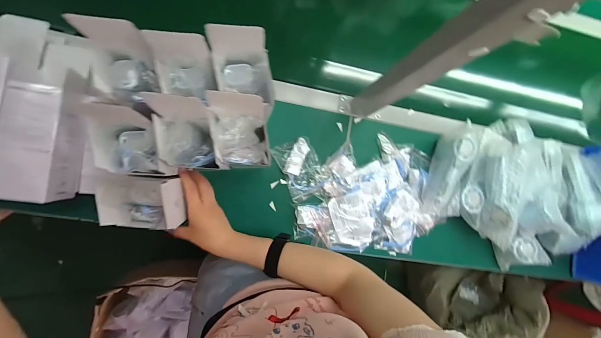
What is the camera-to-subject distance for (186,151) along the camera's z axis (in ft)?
1.26

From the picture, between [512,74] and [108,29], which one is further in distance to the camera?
[512,74]

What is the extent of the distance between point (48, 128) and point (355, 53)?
2.729ft

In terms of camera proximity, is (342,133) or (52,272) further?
(52,272)

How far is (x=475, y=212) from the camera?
0.56m

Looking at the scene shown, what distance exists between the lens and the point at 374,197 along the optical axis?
0.57 m

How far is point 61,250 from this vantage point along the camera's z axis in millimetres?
1130

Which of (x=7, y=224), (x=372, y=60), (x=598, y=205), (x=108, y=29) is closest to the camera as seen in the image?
(x=108, y=29)

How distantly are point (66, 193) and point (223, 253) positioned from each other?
0.857 feet

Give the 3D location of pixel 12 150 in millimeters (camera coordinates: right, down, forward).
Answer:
(-392, -25, 367)

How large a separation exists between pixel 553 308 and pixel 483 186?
3.192 ft

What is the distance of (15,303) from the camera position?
1.06 m

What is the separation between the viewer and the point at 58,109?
0.37 metres

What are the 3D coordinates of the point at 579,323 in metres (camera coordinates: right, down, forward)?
(1.076, 0.596, 1.036)

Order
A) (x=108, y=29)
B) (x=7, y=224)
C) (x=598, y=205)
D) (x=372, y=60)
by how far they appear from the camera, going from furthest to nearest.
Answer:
(x=7, y=224)
(x=372, y=60)
(x=598, y=205)
(x=108, y=29)

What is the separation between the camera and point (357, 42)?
87.4cm

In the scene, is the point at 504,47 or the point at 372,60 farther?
the point at 504,47

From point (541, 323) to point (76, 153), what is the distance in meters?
1.47

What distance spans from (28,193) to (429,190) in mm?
694

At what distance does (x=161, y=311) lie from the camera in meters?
0.85

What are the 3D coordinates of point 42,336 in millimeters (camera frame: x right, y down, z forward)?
(-1012, 659, 1057)

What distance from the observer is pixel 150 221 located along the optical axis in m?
0.39

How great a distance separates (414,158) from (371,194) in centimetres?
13.7
